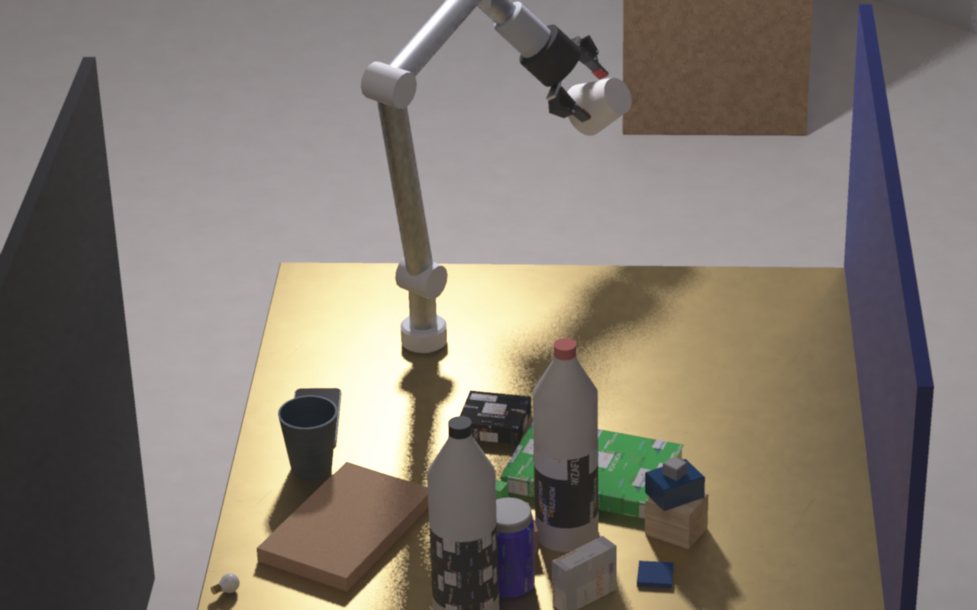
1. How much further from the camera does the spot at pixel 619,18 appear to be than the block at 674,489? No need to be exact.
approximately 10 ft
2. For the spot at pixel 200,133 and the spot at pixel 447,549, whose distance to the camera is larger?
the spot at pixel 200,133
3. From this vantage point, how far off is the spot at pixel 397,252? No need to be exact.
approximately 18 ft
4. Quick one: depth of the box at 497,415? No need to be exact.
approximately 12 ft
5. What distance separates the cup at 309,435 from the camera? No need to be exact.
approximately 12 ft
